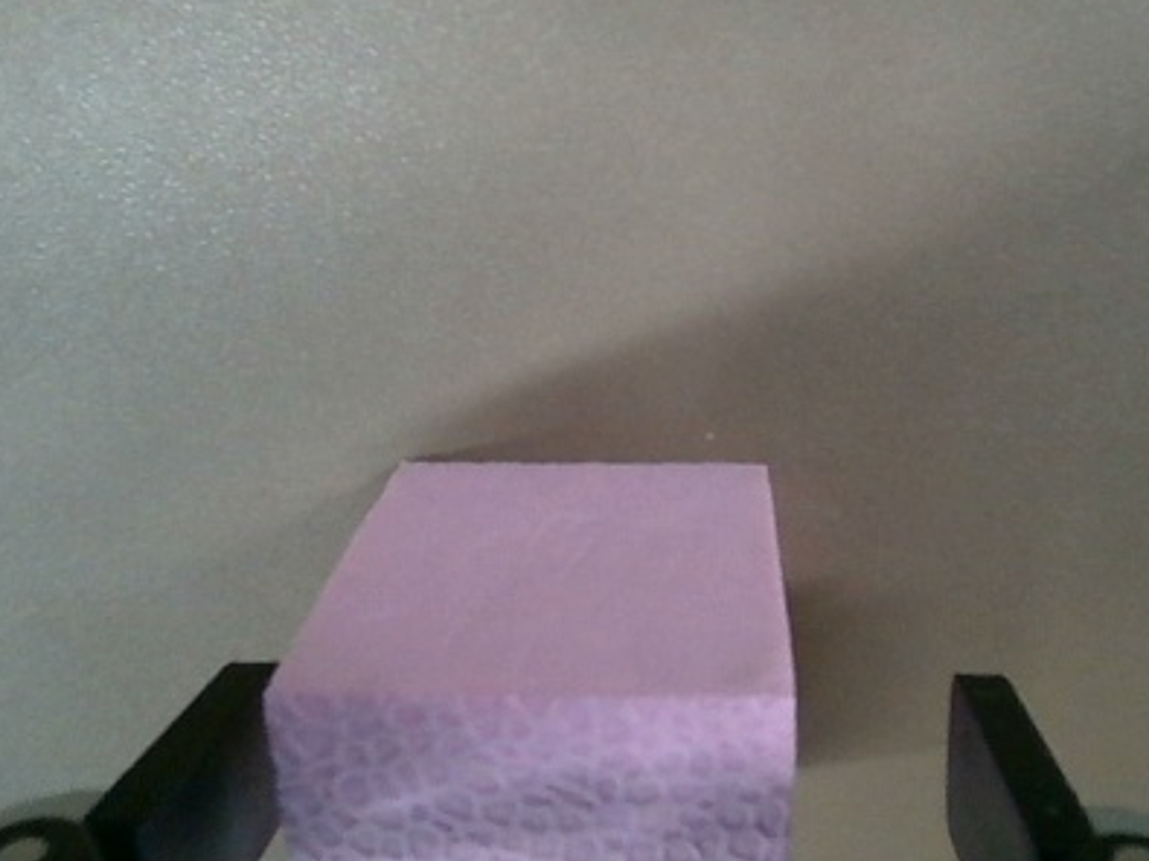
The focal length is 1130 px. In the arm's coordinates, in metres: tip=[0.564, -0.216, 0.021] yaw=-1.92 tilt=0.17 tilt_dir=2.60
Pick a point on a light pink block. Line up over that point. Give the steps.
Light pink block: at (536, 714)
Where the gripper would land: (618, 729)
Error right in the picture ~ -0.005 m
Error up in the picture ~ 0.026 m
Picture right, in the arm's axes = (cos(yaw), sin(yaw)) = (cos(-1.92), sin(-1.92)) = (-0.342, -0.940)
Picture up, in the arm's axes = (-sin(yaw), cos(yaw)) = (0.940, -0.342)
Move = error right * picture right + error up * picture up = -0.005 * (-0.342, -0.940) + 0.026 * (0.940, -0.342) = (0.026, -0.004) m
New position = tip + move = (0.564, -0.216) + (0.026, -0.004) = (0.590, -0.220) m
Length of the move = sqrt(0.026**2 + (-0.004)**2) = 0.026 m
Lined up already (within 0.02 m)? 0.026 >= 0.02, so no
